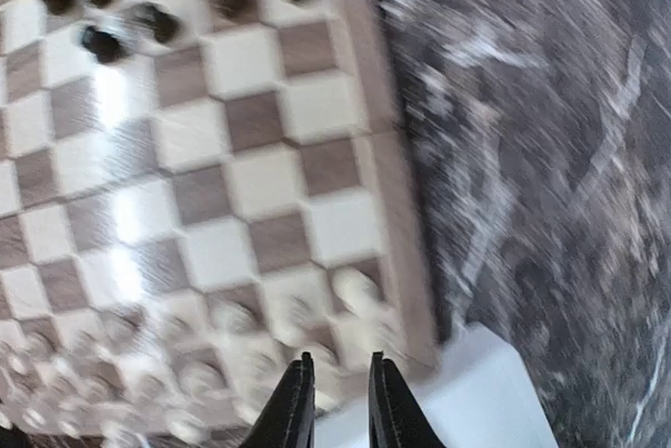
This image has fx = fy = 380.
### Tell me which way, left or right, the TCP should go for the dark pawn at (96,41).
left

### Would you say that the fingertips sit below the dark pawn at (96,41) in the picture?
Yes.

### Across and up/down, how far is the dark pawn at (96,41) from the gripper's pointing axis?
Move 12.2 cm left and 8.4 cm up.

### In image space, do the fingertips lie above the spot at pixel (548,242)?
No.

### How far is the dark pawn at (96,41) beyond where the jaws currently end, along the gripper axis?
Around 10.5 cm forward.

